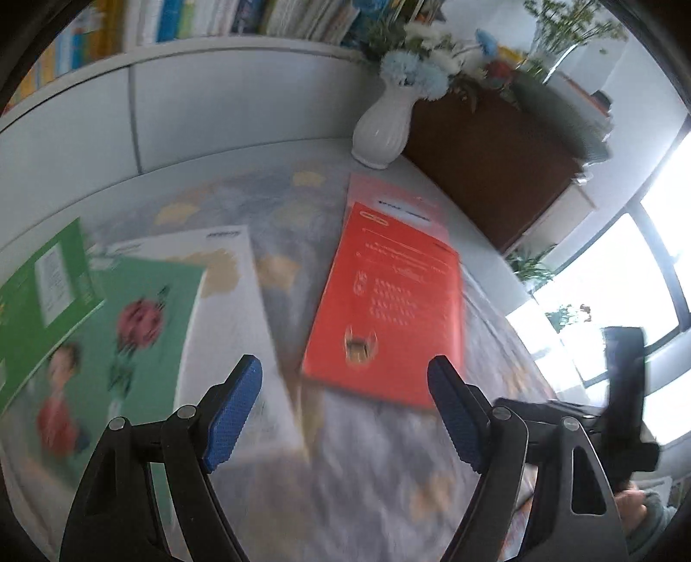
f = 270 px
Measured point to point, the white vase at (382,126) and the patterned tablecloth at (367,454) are 17.1 inches apart.
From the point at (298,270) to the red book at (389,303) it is 3.7 inches.
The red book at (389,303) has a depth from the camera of 10.0 inches.
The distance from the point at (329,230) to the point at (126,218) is 9.8 inches.
